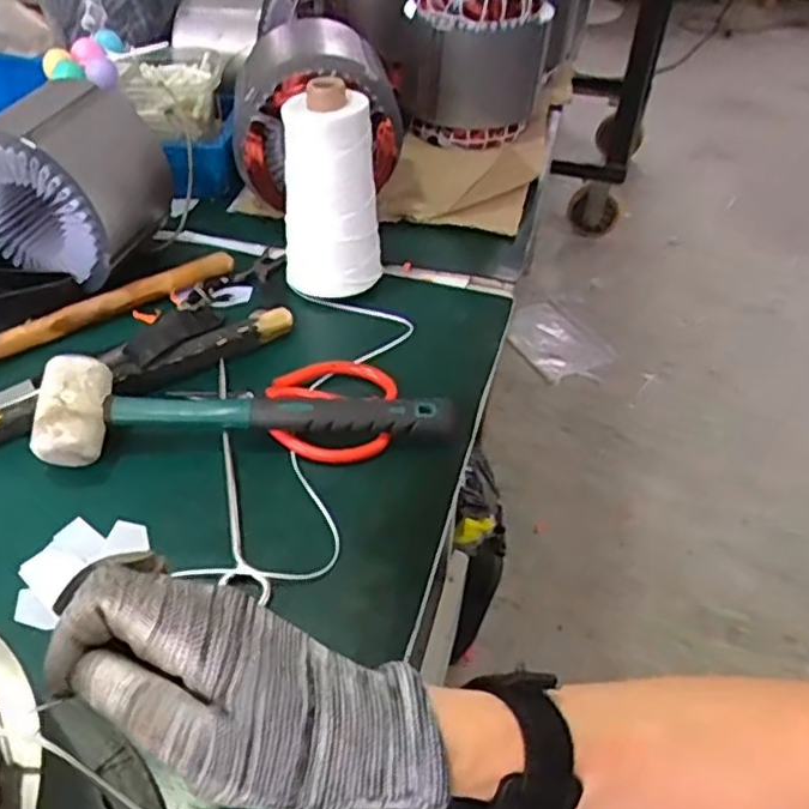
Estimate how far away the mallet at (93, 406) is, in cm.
52.7
